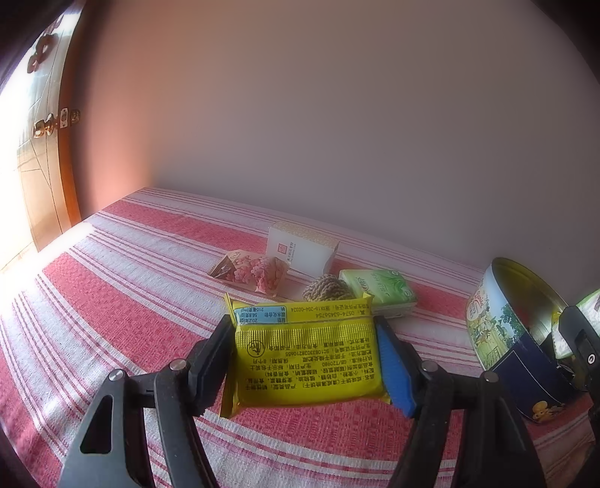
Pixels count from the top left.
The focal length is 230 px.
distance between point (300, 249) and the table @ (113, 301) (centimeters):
20.8
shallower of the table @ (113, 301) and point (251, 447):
point (251, 447)
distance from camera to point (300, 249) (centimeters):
24.8
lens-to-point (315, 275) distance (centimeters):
25.0
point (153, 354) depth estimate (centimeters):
14.0
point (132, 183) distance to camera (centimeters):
44.7
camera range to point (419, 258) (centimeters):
34.2
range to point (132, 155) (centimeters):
40.7
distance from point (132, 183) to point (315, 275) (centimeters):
53.0
